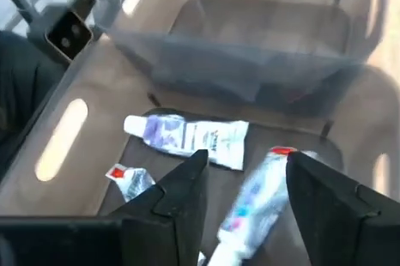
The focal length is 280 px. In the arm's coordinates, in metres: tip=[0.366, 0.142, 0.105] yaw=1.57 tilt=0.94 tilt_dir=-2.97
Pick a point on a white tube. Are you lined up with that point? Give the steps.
White tube: at (254, 197)
Where the gripper would land, going straight down: (263, 209)
Offset right in the image ≈ -0.005 m
Offset up in the image ≈ 0.007 m
Image right, in the arm's axes = (cos(yaw), sin(yaw)) = (cos(1.57), sin(1.57)) = (0.001, 1.000)
Image up, in the arm's axes = (-sin(yaw), cos(yaw)) = (-1.000, 0.001)
Move = offset right × image right + offset up × image up = -0.005 × (0.001, 1.000) + 0.007 × (-1.000, 0.001) = (-0.007, -0.005) m
Goal = tip + move = (0.366, 0.142) + (-0.007, -0.005) = (0.359, 0.137) m
Distance to move = √((-0.007)² + (-0.005)²) = 0.009 m
Lined up (within 0.02 m)? 0.009 < 0.02, so yes
